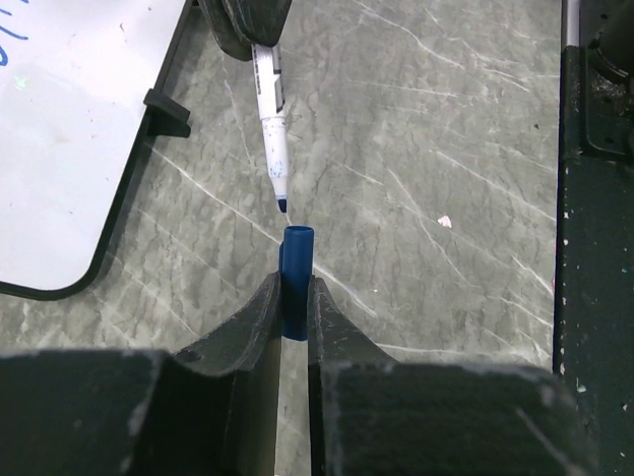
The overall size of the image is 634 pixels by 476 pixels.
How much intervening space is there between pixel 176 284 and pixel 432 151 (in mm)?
201

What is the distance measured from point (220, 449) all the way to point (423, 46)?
35.9cm

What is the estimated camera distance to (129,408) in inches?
1.34

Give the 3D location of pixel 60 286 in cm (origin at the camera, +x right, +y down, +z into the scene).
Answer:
(-14.4, 2.7, 22.0)

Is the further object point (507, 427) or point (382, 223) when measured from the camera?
point (382, 223)

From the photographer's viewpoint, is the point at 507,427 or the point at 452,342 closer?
the point at 507,427

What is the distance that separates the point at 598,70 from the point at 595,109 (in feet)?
0.135

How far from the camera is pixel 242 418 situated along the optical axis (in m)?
0.067

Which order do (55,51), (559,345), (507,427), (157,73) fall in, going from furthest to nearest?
(157,73) > (55,51) > (559,345) > (507,427)

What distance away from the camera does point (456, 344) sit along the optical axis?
23.0 centimetres

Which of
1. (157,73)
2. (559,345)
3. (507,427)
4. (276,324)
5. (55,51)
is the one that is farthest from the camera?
(157,73)

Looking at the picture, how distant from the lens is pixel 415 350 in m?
0.229

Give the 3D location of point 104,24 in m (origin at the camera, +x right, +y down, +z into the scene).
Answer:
(-0.150, -0.150, 0.277)

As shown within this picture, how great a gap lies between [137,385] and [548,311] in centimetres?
25.8

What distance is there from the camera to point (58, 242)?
22.5 cm

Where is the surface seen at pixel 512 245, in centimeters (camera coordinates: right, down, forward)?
(12.7, 0.5, 25.8)

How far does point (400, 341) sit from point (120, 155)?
0.699 feet

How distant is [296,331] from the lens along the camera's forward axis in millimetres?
146

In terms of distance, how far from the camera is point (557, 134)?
11.73 inches

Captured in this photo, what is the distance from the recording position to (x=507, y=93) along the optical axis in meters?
0.317

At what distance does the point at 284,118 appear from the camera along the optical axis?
14.2cm

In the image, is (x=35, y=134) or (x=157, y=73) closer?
(x=35, y=134)

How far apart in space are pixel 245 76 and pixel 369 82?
0.102 m
